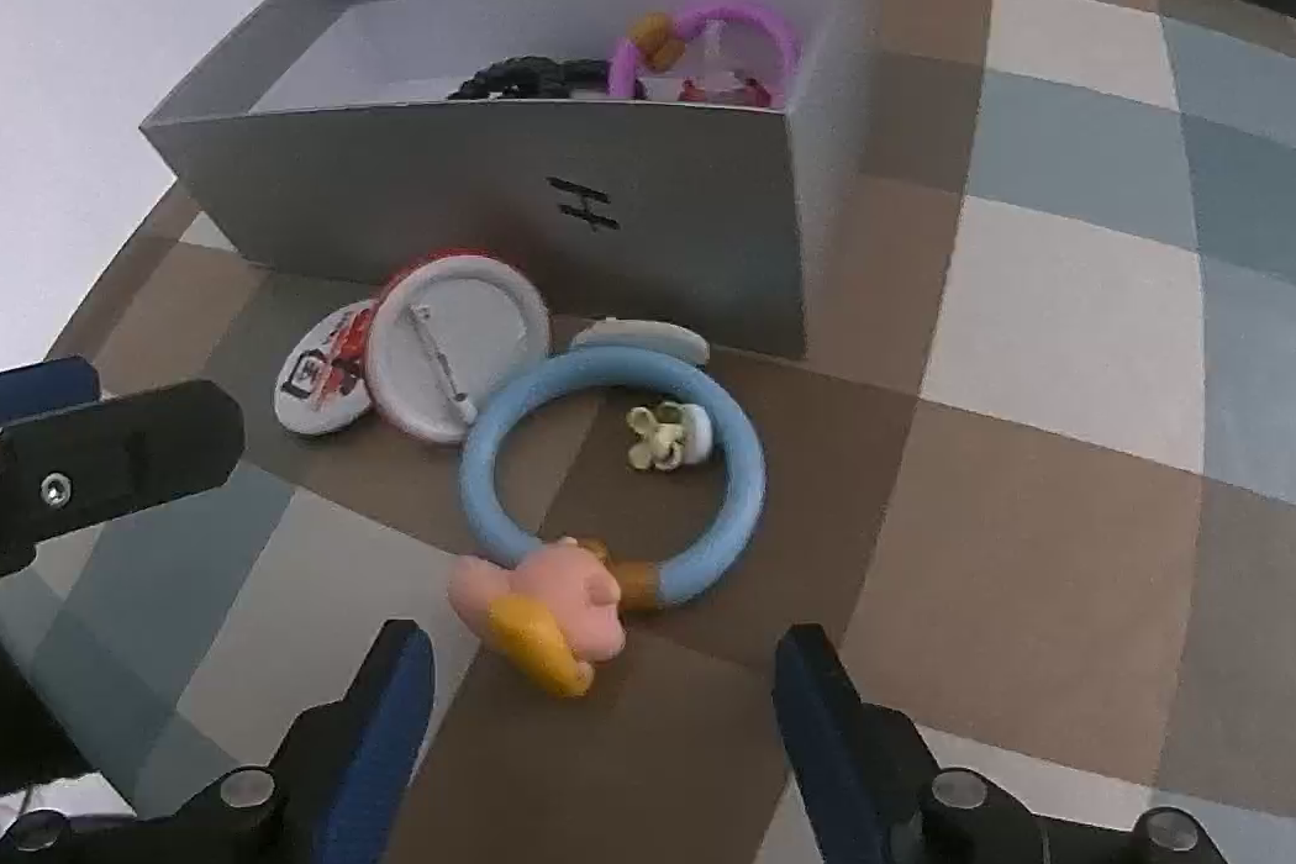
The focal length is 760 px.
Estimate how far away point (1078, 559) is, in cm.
12.0
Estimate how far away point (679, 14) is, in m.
0.185
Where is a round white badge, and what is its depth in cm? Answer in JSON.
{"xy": [459, 321], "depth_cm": 15.2}
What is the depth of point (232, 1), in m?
0.891
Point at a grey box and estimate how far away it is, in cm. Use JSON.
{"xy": [315, 131], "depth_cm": 14.8}
